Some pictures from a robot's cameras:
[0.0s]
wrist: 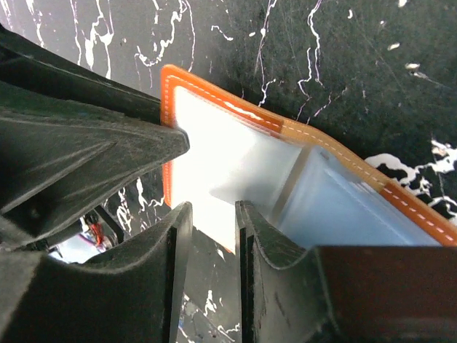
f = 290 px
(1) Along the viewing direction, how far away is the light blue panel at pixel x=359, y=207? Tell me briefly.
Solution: Looks like 0.100 m.
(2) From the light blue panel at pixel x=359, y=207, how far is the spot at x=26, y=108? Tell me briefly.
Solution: Somewhere around 0.116 m.
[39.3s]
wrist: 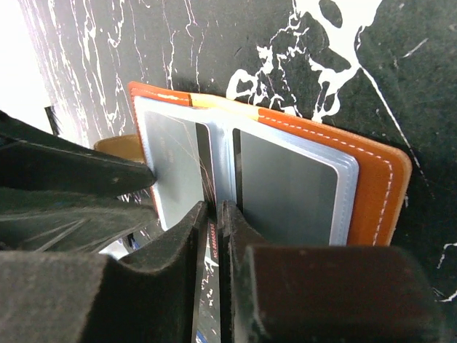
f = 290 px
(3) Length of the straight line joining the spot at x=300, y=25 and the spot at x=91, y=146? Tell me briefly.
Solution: Straight line: 0.382 m.
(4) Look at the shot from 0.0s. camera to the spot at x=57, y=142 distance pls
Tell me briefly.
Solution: Approximately 0.108 m.
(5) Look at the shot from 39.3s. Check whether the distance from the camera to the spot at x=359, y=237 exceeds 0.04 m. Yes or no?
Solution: Yes
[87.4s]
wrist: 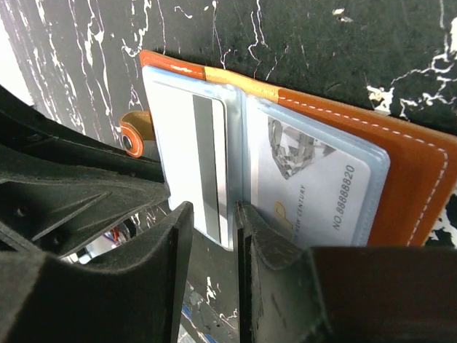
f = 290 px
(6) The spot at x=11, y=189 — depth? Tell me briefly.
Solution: Close to 0.150 m.
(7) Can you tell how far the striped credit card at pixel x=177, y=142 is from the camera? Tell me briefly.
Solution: It's 0.154 m away.
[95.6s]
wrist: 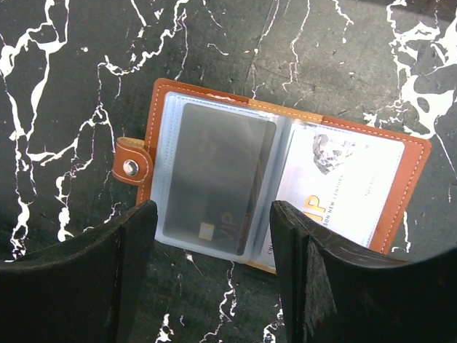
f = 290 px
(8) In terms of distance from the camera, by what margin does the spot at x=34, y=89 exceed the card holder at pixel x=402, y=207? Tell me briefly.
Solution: That's about 0.031 m.
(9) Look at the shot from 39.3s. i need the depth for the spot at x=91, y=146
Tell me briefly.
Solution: It's 0.403 m away.
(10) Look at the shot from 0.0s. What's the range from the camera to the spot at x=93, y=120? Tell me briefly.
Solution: Approximately 0.108 m.
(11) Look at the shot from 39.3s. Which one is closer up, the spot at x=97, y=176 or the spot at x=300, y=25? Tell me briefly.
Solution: The spot at x=300, y=25 is closest.
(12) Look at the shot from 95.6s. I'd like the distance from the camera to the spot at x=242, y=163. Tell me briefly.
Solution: It's roughly 0.165 m from the lens.
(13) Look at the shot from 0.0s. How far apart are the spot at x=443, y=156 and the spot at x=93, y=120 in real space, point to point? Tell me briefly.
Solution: 0.119 m
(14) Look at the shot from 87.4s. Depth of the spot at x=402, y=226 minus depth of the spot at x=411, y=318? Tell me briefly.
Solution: 0.057 m, approximately.
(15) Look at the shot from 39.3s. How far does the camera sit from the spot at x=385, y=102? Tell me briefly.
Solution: It's roughly 0.077 m from the lens.
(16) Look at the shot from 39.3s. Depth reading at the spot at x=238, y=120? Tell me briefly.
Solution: Estimated at 0.115 m.
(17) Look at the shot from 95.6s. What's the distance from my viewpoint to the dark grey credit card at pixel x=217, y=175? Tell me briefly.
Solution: Its depth is about 0.169 m.
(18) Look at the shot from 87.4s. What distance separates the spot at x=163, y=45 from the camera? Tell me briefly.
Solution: That's 0.152 m.
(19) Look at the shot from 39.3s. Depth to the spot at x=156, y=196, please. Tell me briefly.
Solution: Close to 0.193 m.
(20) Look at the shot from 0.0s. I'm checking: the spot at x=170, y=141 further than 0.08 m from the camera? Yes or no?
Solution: Yes
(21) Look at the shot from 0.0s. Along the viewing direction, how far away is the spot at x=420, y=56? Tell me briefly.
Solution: I'd estimate 0.080 m.
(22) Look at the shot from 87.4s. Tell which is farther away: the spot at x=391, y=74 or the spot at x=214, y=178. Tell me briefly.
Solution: The spot at x=214, y=178 is the more distant one.
